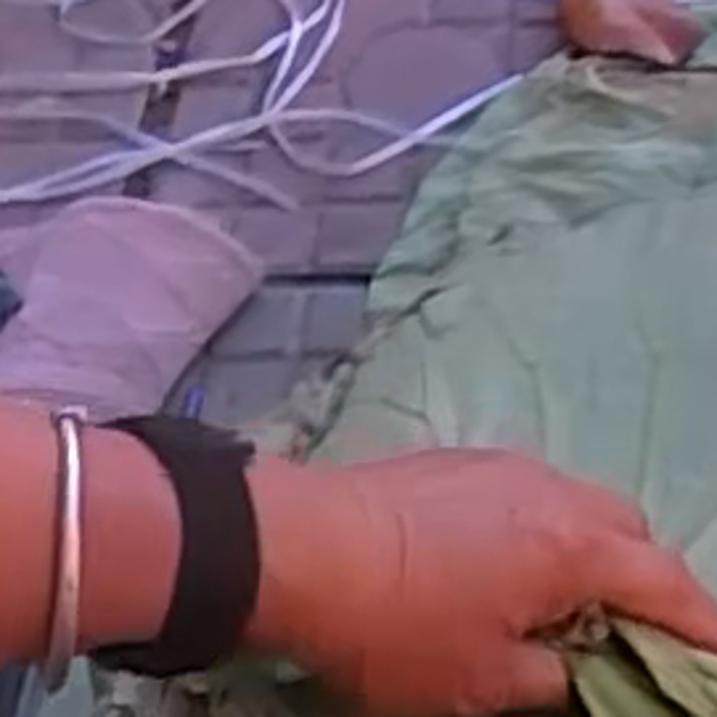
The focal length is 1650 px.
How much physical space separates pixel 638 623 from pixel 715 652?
0.034m

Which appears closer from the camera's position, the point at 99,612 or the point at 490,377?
the point at 99,612

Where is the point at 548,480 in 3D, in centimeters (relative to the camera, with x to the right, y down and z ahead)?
(5.5, 3.5, 47.5)

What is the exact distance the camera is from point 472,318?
0.748 meters

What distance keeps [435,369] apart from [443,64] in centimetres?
35.3

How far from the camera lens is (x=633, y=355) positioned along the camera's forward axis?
676mm

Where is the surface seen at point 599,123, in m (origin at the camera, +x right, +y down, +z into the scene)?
(0.134, -0.131, 0.908)

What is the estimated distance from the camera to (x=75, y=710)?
0.786 m

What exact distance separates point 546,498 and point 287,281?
491 millimetres

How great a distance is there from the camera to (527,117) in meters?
0.959

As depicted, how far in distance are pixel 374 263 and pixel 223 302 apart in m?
0.090

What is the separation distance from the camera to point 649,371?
0.667 metres

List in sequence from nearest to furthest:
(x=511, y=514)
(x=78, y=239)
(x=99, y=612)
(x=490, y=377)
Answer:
(x=99, y=612)
(x=511, y=514)
(x=490, y=377)
(x=78, y=239)

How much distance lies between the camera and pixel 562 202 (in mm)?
878

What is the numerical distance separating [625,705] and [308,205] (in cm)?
54.7

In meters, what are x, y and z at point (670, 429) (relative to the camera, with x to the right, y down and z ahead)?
(0.123, 0.028, 0.645)

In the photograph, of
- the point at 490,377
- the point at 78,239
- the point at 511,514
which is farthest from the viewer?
the point at 78,239

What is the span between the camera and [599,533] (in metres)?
0.467

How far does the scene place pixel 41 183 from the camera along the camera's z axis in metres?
1.000

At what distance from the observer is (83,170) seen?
1009mm

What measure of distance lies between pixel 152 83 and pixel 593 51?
0.290m

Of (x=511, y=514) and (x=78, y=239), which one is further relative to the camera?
(x=78, y=239)

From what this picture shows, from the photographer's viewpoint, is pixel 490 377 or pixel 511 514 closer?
pixel 511 514
